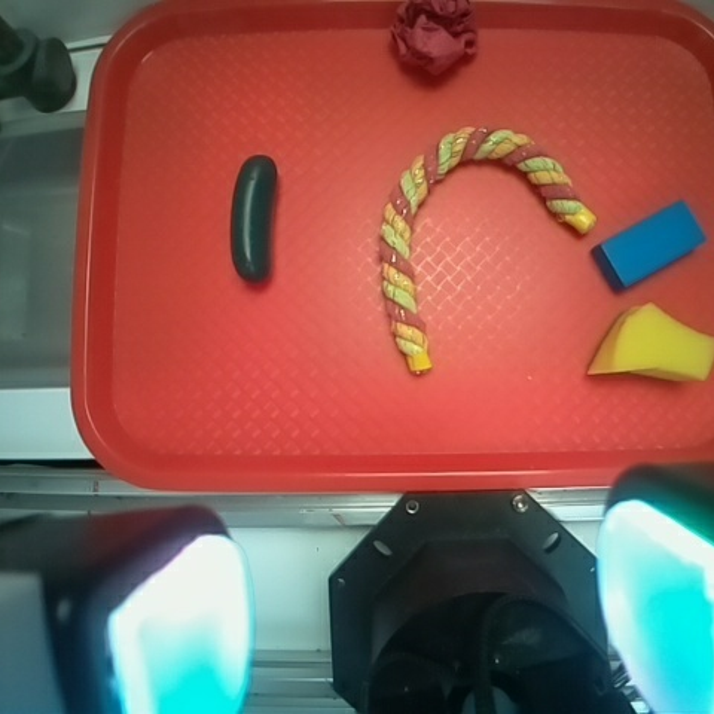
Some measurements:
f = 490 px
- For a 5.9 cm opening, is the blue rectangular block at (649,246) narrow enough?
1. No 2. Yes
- 2
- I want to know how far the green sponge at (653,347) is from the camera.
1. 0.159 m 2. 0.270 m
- 2
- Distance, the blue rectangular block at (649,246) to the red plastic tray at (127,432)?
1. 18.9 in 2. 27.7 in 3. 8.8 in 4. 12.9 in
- 4
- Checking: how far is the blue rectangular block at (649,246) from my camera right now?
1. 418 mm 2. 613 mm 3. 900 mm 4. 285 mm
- 4
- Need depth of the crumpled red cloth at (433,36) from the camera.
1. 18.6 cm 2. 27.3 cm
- 2
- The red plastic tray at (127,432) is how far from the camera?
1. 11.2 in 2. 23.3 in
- 1
